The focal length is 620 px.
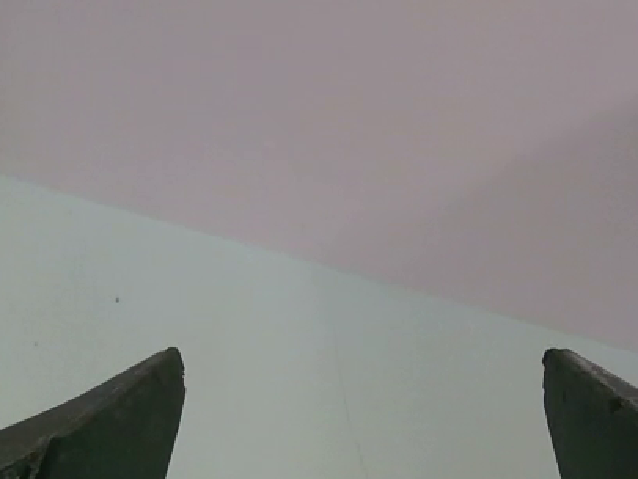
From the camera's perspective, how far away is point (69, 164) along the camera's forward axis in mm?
732

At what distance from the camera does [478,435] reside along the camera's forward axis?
0.639 meters

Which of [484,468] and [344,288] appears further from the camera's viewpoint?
[344,288]

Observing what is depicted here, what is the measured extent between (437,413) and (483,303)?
27.1cm

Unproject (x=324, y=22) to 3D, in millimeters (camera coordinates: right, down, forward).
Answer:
(7, -224, 659)

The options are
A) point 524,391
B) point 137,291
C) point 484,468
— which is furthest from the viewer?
point 524,391

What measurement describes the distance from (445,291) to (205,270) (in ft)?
1.123

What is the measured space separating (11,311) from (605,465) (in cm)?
56.7

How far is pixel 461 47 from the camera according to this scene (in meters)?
0.677

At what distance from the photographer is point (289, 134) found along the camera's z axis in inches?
28.49

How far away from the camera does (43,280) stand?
61.3cm

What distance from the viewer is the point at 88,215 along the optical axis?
0.725m

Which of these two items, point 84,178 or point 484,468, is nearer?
point 484,468

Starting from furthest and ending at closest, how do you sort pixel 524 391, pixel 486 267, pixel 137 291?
1. pixel 486 267
2. pixel 524 391
3. pixel 137 291

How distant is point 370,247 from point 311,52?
10.27 inches

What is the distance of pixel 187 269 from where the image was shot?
0.706 m

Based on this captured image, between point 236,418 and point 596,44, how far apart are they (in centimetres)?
55.5

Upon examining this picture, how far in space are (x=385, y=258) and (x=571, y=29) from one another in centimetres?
35.2

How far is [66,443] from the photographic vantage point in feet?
0.306

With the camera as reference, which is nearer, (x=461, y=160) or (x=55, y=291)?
(x=55, y=291)

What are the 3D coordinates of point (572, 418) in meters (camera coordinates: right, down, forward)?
(0.054, 0.038, 0.124)

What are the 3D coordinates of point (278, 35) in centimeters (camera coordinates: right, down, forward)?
(-4.0, -21.2, 66.4)

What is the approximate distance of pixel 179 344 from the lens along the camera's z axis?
0.605 m
